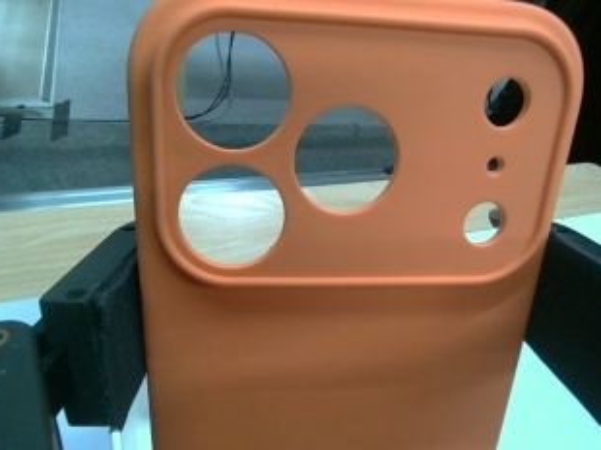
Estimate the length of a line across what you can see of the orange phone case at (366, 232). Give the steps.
Real span ≈ 7.5 cm
Opposite edges: (138, 232), (547, 232)
Apparent span = 547 - 138 = 409 px
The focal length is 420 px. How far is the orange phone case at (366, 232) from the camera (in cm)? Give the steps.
Depth = focal length * real span / apparent span = 420 * 7.5 / 409 = 7.7 cm
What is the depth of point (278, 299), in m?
0.078
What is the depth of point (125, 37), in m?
1.850
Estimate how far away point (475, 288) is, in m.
0.082
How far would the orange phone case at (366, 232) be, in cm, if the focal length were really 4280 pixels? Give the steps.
Depth = focal length * real span / apparent span = 4280 * 7.5 / 409 = 78.5 cm
